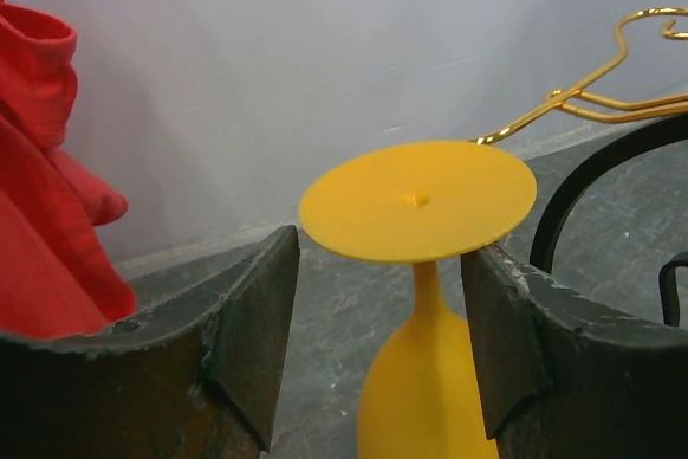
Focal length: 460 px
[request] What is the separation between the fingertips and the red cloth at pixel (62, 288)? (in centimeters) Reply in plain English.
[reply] The red cloth at pixel (62, 288) is located 25.0 cm from the end effector's fingertips.
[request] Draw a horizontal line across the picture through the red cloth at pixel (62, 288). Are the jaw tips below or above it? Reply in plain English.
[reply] The jaw tips appear above the red cloth at pixel (62, 288) in the picture.
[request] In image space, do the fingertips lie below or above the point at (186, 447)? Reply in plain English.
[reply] In the image, the fingertips are above the point at (186, 447).
